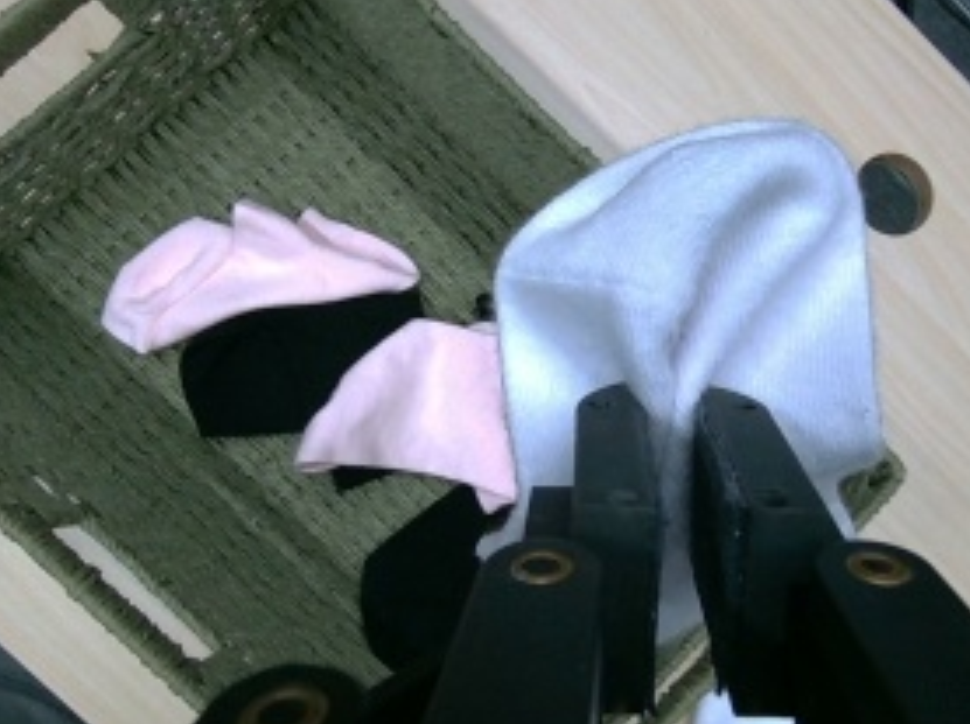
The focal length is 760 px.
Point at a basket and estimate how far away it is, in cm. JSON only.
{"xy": [285, 96], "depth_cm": 40.7}
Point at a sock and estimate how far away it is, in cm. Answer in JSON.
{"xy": [215, 271], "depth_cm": 38.5}
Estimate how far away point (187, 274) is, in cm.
38.5
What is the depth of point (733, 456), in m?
0.088
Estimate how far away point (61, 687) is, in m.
0.387
